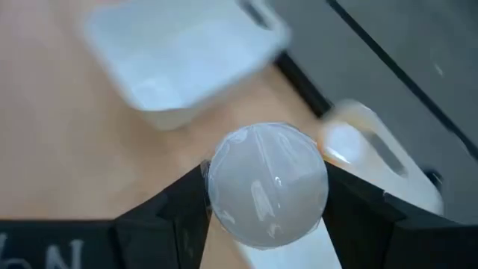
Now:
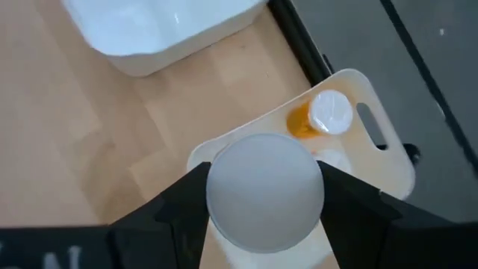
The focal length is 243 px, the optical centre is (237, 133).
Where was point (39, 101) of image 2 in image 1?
[85, 158]
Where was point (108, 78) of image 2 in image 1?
[143, 134]
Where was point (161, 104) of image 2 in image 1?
[189, 152]
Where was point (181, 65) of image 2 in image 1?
[204, 117]
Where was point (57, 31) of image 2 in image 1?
[101, 100]
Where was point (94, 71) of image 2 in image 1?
[131, 128]
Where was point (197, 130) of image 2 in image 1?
hidden
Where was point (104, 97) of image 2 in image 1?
[139, 150]
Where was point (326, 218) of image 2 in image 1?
on the gripper
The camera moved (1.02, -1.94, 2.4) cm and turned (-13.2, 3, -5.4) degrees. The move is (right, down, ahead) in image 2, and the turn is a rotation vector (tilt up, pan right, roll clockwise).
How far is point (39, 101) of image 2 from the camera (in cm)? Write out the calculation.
Match in image 1: (85, 158)
Lens distortion: small
Without the rotation = (85, 158) rotated by (13.2, -3, 5.4) degrees = (66, 86)
Disparity in x = 66 − 39 = 27 px
Pixels from centre = 66 − 237 = -171 px
Depth = (focal length × move right − pixels from centre × move ahead) ÷ disparity = (243 × 1.02 − (-171) × 2.4) ÷ 27 = (247.86 − (-410.4)) ÷ 27 = 658.26 ÷ 27 = 24.4 cm
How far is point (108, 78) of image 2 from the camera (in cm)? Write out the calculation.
Match in image 1: (143, 134)
Lens distortion: small
Without the rotation = (143, 134) rotated by (13.2, -3, 5.4) degrees = (128, 66)
Disparity in x = 128 − 108 = 20 px
Pixels from centre = 128 − 237 = -109 px
Depth = (focal length × move right − pixels from centre × move ahead) ÷ disparity = (243 × 1.02 − (-109) × 2.4) ÷ 20 = (247.86 − (-261.6)) ÷ 20 = 509.46 ÷ 20 = 25.5 cm
